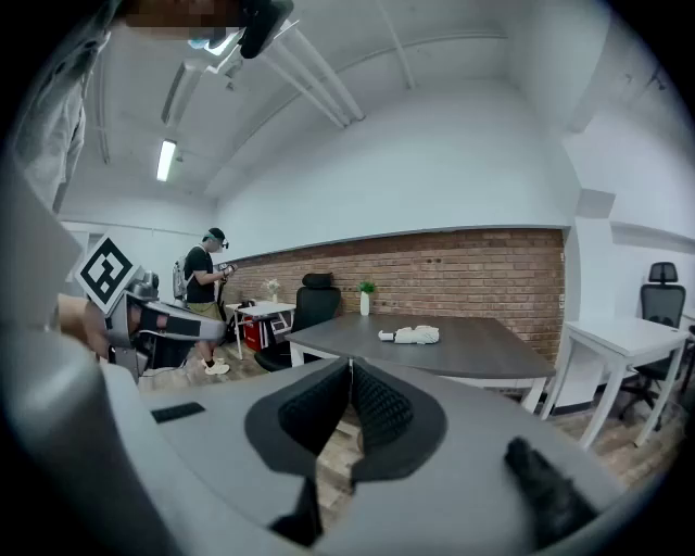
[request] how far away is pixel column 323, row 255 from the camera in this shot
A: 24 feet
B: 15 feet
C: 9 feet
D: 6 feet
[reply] D
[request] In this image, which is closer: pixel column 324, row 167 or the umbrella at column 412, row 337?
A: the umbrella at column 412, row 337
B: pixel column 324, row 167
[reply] A
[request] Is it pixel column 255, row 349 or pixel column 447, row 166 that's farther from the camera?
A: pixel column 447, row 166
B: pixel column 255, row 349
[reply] B
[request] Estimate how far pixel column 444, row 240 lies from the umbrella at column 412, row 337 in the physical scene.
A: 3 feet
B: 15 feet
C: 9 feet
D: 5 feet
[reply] A
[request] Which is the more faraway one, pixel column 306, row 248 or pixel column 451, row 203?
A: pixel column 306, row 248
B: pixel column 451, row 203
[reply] A
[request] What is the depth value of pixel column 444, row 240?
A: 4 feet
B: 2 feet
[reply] A
